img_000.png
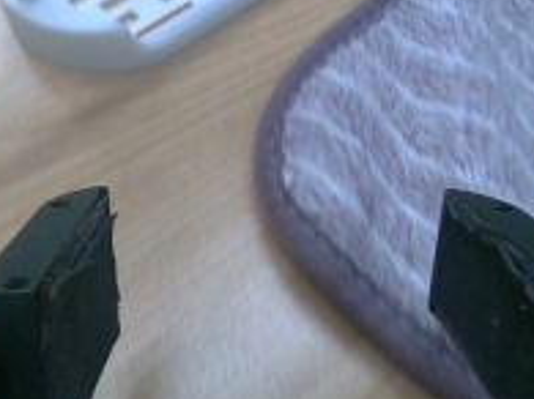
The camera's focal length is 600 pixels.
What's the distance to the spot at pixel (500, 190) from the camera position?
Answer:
Roughly 15.7 centimeters.
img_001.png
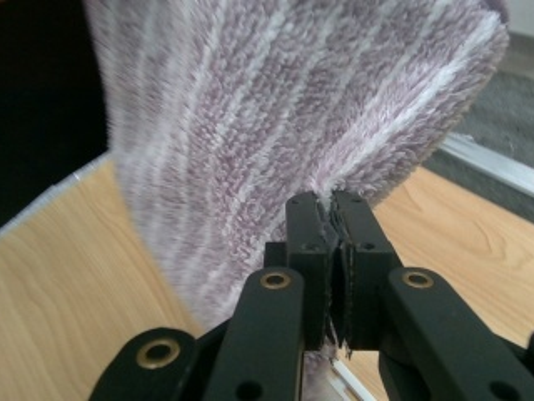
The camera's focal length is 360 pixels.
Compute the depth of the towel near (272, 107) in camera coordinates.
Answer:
Roughly 12.6 centimeters.
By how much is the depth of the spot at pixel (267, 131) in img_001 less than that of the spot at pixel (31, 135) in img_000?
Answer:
3.4 centimeters.
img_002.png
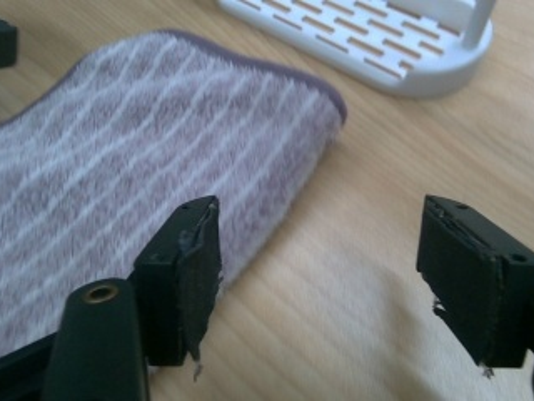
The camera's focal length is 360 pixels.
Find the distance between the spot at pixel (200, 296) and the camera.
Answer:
Roughly 8.1 centimeters.
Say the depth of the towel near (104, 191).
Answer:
Roughly 15.3 centimeters.
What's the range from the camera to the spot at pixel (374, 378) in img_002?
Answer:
Roughly 11.8 centimeters.
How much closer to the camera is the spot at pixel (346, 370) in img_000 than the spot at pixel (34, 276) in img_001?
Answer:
29.9 centimeters.
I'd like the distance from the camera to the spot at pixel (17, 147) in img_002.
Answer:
Roughly 17.0 centimeters.
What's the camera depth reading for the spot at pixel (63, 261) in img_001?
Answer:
Roughly 43.2 centimeters.
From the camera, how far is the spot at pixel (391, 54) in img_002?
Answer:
Roughly 18.2 centimeters.
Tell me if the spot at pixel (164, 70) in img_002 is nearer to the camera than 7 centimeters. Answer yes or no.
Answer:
No.
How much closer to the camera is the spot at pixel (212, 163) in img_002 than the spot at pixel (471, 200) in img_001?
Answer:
18.8 centimeters.
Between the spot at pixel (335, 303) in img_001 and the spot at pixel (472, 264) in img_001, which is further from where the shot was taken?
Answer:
The spot at pixel (472, 264) in img_001.
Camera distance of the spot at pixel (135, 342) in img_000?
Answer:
Roughly 13.3 centimeters.
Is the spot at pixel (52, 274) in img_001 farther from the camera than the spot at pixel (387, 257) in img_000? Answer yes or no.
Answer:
Yes.
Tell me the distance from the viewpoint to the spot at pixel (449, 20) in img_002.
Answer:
Roughly 18.3 centimeters.
